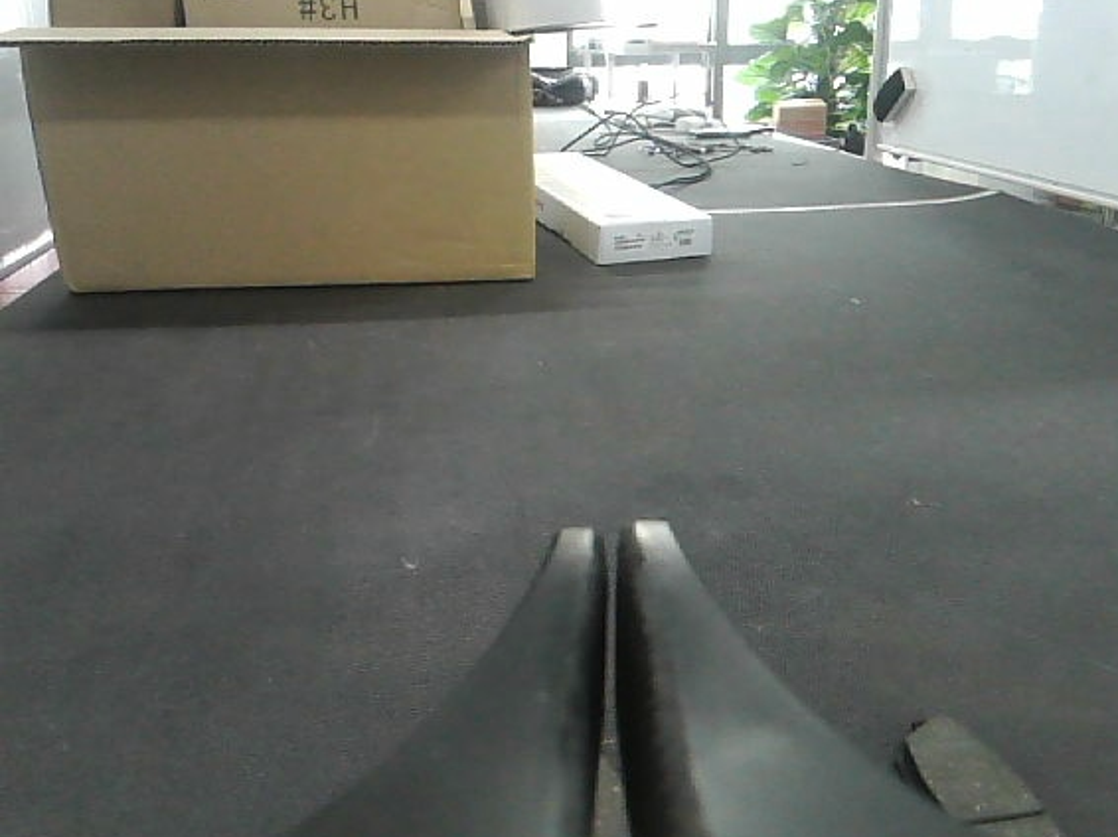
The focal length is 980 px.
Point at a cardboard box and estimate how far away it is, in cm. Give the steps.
Pixel: (212, 154)
Edge pixels: (41, 161), (530, 150)
Size in the image = √((530 - 41)² + (161 - 150)²) = 489 px
Actual size ≈ 44.3 cm
Distance from the camera = focal length × actual size / size in the image = 980 × 44.3 / 489 = 88.8 cm
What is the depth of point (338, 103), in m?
0.917
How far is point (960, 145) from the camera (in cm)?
164.4
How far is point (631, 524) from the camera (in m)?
0.525
